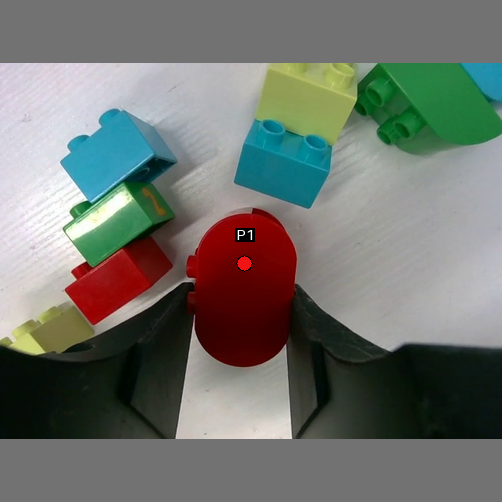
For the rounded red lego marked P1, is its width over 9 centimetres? No.
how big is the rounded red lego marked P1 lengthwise 6.3 centimetres end to end.
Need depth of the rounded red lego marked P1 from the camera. Around 11.8 centimetres.
